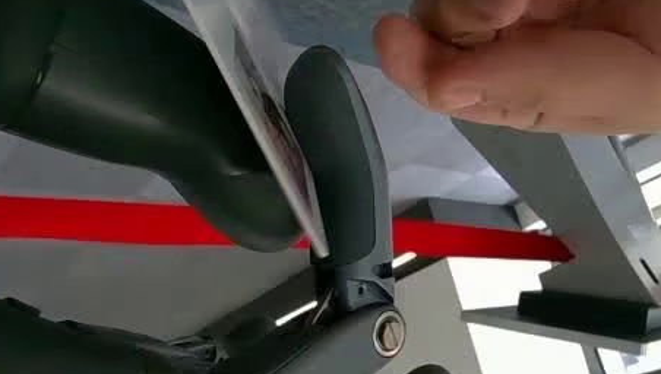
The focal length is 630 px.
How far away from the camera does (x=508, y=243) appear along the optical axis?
0.98m

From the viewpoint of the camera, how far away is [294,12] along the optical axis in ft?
5.41

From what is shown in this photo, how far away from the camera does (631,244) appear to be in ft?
3.25

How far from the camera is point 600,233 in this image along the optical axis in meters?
0.99

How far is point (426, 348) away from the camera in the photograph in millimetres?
2889

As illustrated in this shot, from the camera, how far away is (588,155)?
1.11 meters

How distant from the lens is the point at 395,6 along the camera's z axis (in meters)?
1.71

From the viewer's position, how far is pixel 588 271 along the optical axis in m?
1.00
